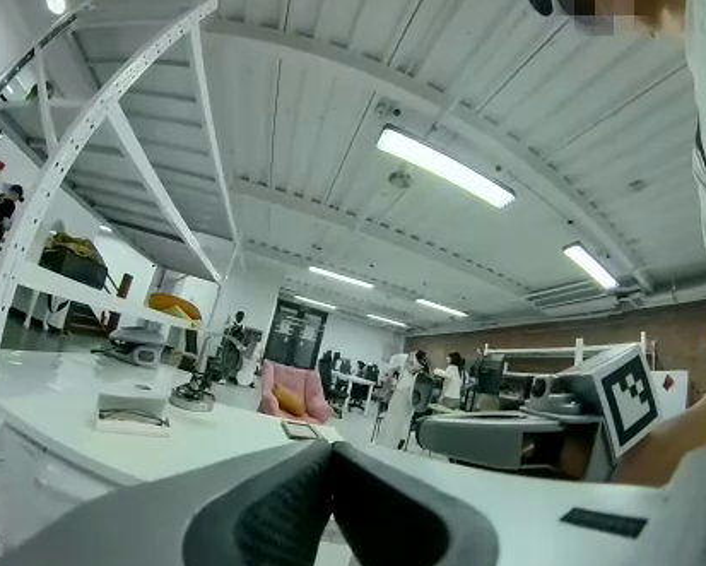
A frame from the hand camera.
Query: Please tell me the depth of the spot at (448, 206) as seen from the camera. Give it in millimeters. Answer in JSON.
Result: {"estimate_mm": 2763}
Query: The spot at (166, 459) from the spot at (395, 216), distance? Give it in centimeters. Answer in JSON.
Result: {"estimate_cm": 320.2}
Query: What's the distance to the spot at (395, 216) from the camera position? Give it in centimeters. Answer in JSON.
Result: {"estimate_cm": 319.2}
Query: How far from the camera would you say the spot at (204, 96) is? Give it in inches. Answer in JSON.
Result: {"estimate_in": 31.8}
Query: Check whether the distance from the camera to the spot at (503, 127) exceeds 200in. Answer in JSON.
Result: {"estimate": false}
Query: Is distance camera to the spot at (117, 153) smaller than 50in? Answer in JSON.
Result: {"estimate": true}
